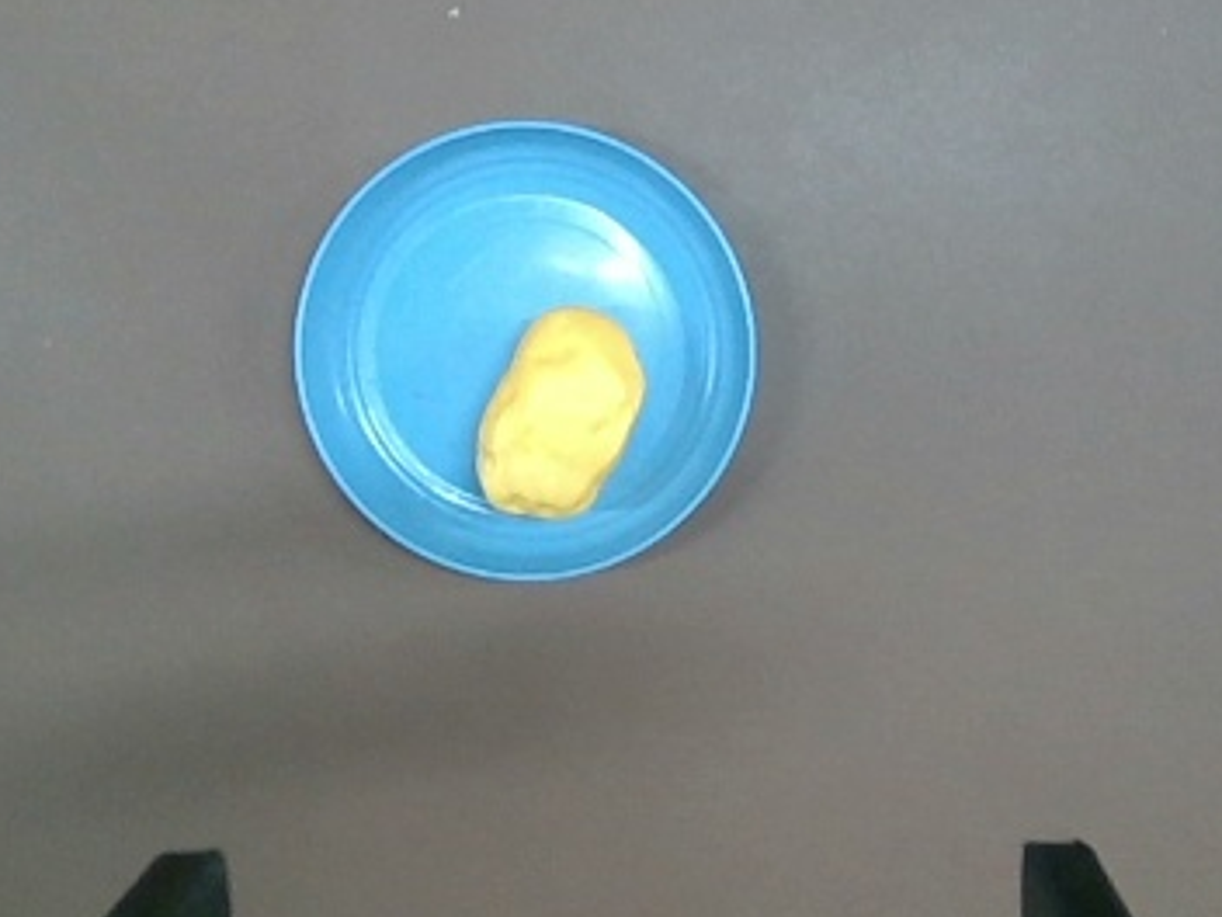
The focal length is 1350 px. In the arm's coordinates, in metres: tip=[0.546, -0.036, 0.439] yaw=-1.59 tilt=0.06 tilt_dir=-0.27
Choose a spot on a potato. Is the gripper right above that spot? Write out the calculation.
Potato: pixel (553, 411)
Spot straight below the gripper: (670, 455)
Gap right in the image ~ -0.047 m
Gap up in the image ~ 0.024 m
Image right, in the arm's axes = (cos(yaw), sin(yaw)) = (cos(-1.59), sin(-1.59)) = (-0.019, -1.000)
Image up, in the arm's axes = (-sin(yaw), cos(yaw)) = (1.000, -0.019)
Move = gap right * image right + gap up * image up = -0.047 * (-0.019, -1.000) + 0.024 * (1.000, -0.019) = (0.025, 0.047) m
Goal = tip + move = (0.546, -0.036) + (0.025, 0.047) = (0.571, 0.011) m
Length of the move = sqrt(0.025**2 + 0.047**2) = 0.053 m
Lined up (within 0.02 m)? 0.053 >= 0.02, so no
